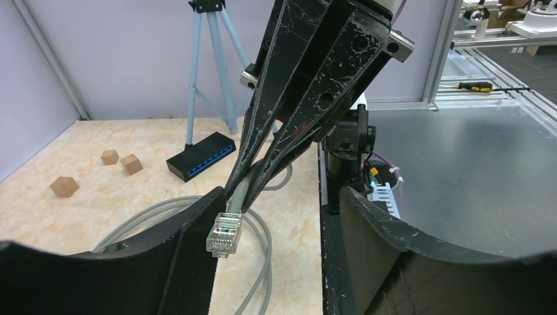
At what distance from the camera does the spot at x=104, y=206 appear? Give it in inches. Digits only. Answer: 22
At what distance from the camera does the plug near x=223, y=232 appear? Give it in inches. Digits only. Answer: 5
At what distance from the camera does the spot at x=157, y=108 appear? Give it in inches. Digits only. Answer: 34
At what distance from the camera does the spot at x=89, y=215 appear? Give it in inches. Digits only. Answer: 21
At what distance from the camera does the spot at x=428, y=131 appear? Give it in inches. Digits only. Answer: 26
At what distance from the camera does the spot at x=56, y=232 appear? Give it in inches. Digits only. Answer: 20
